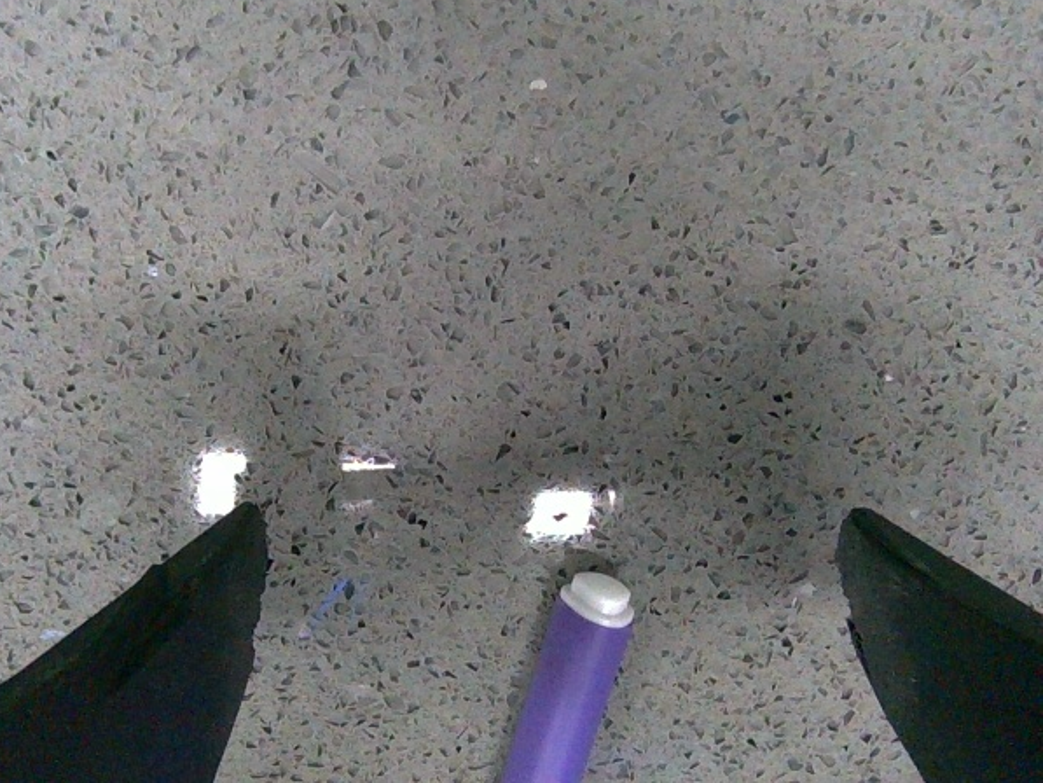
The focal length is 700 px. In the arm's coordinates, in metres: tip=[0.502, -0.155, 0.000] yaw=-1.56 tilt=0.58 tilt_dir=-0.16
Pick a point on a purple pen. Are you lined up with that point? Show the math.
Purple pen: at (591, 621)
Going straight down, the gripper lands at: (505, 491)
Offset right in the picture ≈ 0.015 m
Offset up in the picture ≈ -0.023 m
Picture right, in the arm's axes = (cos(yaw), sin(yaw)) = (cos(-1.56), sin(-1.56)) = (0.011, -1.000)
Picture up, in the arm's axes = (-sin(yaw), cos(yaw)) = (1.000, 0.011)
Move = offset right * picture right + offset up * picture up = 0.015 * (0.011, -1.000) + (-0.023) * (1.000, 0.011) = (-0.023, -0.015) m
New position = tip + move = (0.502, -0.155) + (-0.023, -0.015) = (0.479, -0.170) m
Distance to move = sqrt((-0.023)^2 + (-0.015)^2) = 0.027 m
Lined up (within 0.02 m)? 0.027 >= 0.02, so no
